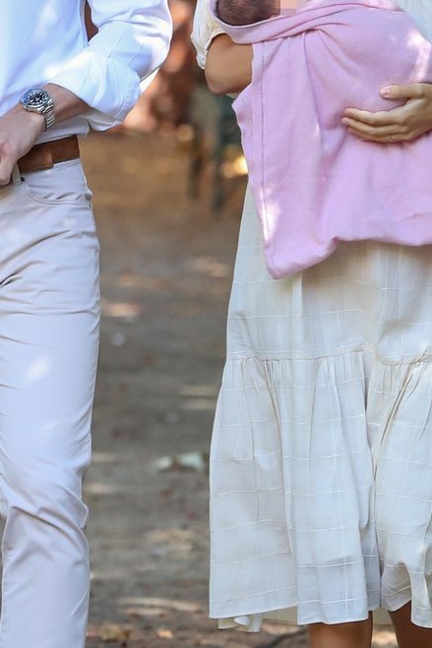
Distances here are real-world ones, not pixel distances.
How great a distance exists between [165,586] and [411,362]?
173 inches

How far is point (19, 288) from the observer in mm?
7326

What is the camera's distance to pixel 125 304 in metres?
20.5

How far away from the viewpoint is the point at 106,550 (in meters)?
12.3

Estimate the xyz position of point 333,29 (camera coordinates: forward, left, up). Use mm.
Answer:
(7252, -207, 522)

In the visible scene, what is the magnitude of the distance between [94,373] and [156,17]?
0.70 metres

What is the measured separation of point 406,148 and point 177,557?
495cm

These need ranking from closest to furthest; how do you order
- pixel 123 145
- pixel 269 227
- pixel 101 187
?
pixel 269 227 → pixel 101 187 → pixel 123 145

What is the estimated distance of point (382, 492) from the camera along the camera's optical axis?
7192mm

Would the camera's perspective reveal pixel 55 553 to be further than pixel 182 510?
No

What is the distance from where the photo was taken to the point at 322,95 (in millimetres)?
7290

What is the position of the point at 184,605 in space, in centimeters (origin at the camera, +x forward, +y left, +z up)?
(1118, 9, -76)

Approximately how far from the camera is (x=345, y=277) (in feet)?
24.2

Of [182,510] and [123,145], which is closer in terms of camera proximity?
[182,510]

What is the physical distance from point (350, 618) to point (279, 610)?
0.32 metres

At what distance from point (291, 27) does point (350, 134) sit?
220 mm

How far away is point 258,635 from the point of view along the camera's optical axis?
1076cm

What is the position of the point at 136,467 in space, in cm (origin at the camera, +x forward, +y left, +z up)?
(1445, 28, -50)

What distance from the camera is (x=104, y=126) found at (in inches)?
293

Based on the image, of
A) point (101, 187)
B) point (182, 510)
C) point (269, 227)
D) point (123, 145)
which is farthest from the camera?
point (123, 145)

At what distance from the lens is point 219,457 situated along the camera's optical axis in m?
7.52

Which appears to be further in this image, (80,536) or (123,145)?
(123,145)

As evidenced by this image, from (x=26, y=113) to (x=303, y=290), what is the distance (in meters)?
0.60
